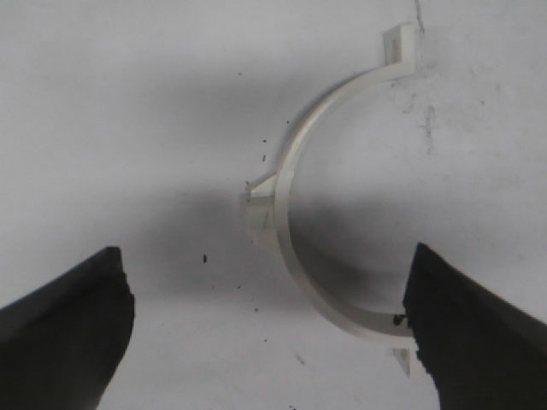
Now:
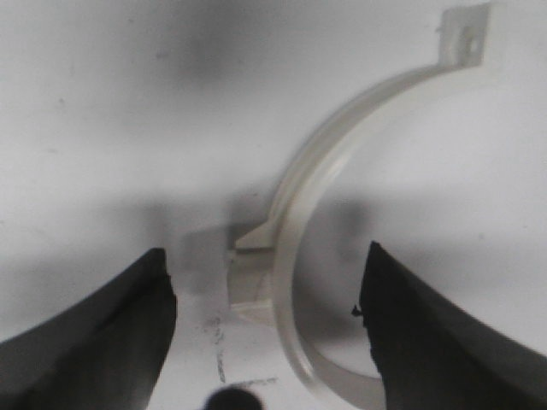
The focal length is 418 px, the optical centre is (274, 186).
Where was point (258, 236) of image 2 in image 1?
moved
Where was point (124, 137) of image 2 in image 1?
out of view
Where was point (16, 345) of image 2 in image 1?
on the gripper
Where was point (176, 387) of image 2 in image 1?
out of view
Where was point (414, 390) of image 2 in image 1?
on the gripper
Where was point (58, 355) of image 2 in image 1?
on the gripper
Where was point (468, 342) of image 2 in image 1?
on the gripper
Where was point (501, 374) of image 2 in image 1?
on the gripper
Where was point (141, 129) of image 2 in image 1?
out of view
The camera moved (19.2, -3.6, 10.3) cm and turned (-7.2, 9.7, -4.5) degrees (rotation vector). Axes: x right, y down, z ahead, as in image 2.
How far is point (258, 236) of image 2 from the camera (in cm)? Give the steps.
In image 1: it moved, so can't triangulate
Depth: about 12.4 cm
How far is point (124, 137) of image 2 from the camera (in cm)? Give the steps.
In image 1: out of view, so can't triangulate
Depth: about 11.6 cm
